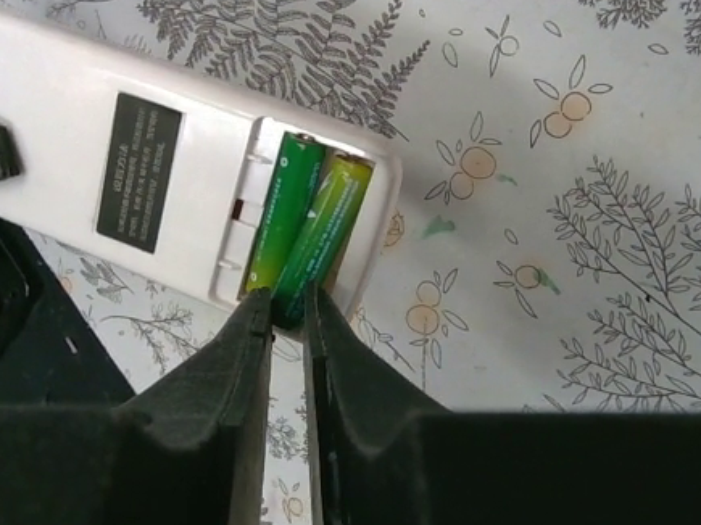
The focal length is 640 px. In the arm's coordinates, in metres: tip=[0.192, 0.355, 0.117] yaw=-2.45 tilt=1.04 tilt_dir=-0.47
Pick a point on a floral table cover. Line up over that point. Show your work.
Floral table cover: at (563, 13)
Going straight down, the gripper lands at: (288, 302)
Offset right in the picture ≈ 0.043 m
Offset up in the picture ≈ 0.090 m
Picture right, in the arm's axes = (cos(yaw), sin(yaw)) = (cos(-2.45), sin(-2.45)) = (-0.770, -0.638)
Picture up, in the arm's axes = (-sin(yaw), cos(yaw)) = (0.638, -0.770)
Move = offset right × picture right + offset up × picture up = 0.043 × (-0.770, -0.638) + 0.090 × (0.638, -0.770) = (0.024, -0.097) m
Goal = tip + move = (0.192, 0.355) + (0.024, -0.097) = (0.216, 0.258) m
Distance to move = √(0.024² + (-0.097)²) = 0.100 m
Lined up already (within 0.02 m)? 0.100 ≥ 0.02, so no
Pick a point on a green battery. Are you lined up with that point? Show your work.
Green battery: at (302, 157)
Going straight down, the gripper lands at: (288, 302)
Offset right in the picture ≈ 0.009 m
Offset up in the picture ≈ 0.033 m
Picture right, in the arm's axes = (cos(yaw), sin(yaw)) = (cos(-2.45), sin(-2.45)) = (-0.770, -0.638)
Picture up, in the arm's axes = (-sin(yaw), cos(yaw)) = (0.638, -0.770)
Move = offset right × picture right + offset up × picture up = 0.009 × (-0.770, -0.638) + 0.033 × (0.638, -0.770) = (0.014, -0.031) m
Goal = tip + move = (0.192, 0.355) + (0.014, -0.031) = (0.206, 0.324) m
Distance to move = √(0.014² + (-0.031)²) = 0.034 m
Lined up (within 0.02 m)? 0.034 ≥ 0.02, so no
